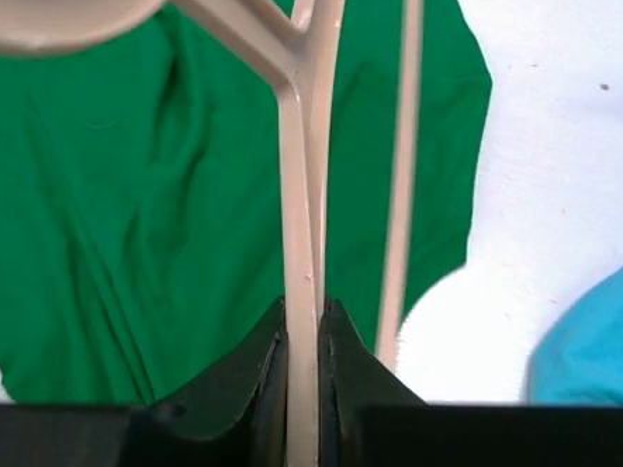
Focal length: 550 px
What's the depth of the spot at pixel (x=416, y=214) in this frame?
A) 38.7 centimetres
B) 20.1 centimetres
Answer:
A
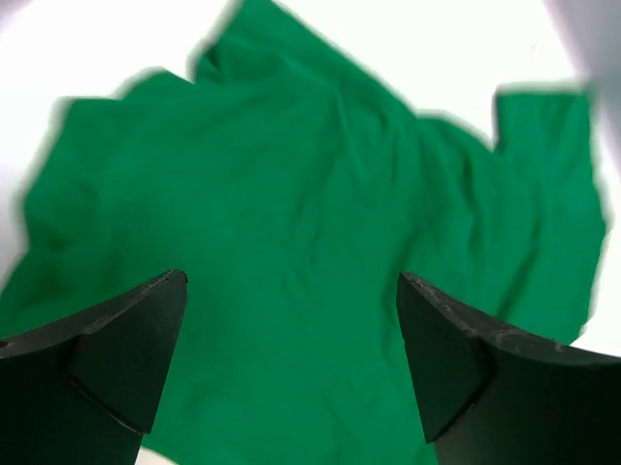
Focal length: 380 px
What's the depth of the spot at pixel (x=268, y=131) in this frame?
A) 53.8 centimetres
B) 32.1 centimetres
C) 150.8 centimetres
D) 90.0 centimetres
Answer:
B
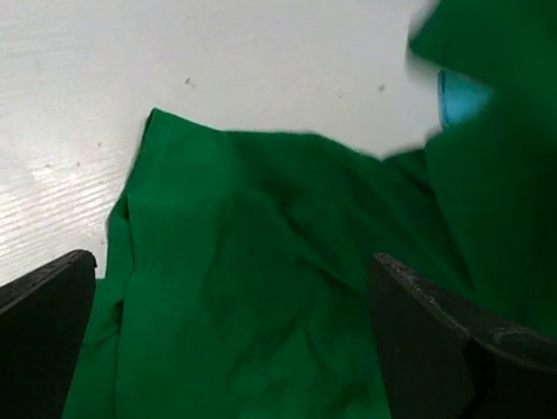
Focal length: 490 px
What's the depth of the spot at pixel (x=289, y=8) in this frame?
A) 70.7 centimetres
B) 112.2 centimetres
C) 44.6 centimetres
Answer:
C
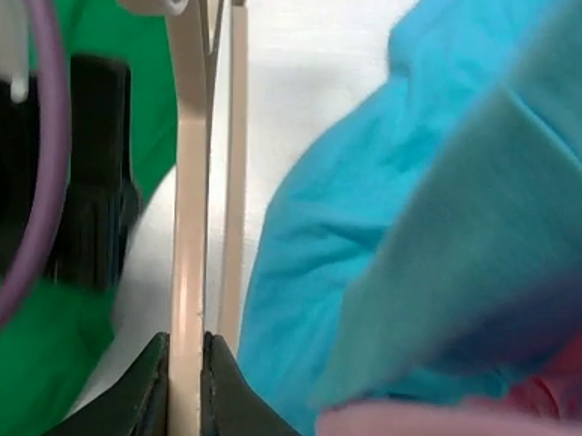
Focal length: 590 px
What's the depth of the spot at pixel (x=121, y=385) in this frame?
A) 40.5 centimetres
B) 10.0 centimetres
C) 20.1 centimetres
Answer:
B
